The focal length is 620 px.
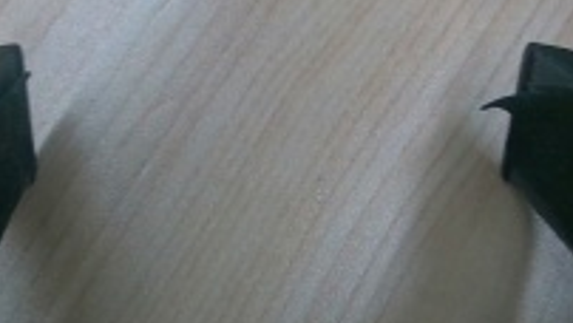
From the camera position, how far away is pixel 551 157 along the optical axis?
8.6 centimetres

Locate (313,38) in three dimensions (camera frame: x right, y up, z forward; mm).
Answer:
(5, 22, 109)

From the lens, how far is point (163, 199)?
100 mm

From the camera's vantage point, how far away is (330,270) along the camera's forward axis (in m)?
0.10

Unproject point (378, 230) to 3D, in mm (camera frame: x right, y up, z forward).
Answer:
(14, -11, 102)

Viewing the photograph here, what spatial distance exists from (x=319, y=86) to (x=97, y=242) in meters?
0.04

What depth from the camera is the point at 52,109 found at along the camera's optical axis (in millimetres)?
102

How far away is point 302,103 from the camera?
0.11 meters

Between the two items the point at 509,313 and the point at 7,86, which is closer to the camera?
the point at 7,86

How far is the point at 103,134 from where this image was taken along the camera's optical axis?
10.2cm

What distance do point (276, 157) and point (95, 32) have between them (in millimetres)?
39

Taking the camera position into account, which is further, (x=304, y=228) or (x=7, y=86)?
(x=304, y=228)

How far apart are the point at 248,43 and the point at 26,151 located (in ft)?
0.14

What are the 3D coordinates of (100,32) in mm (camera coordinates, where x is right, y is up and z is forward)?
(-33, 23, 106)

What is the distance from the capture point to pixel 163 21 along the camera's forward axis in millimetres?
108

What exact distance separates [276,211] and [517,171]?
0.04 meters

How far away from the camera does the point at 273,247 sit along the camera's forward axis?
0.10 m

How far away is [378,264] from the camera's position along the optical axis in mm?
101

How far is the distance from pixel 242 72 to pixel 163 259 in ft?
0.11

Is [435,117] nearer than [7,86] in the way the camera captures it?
No
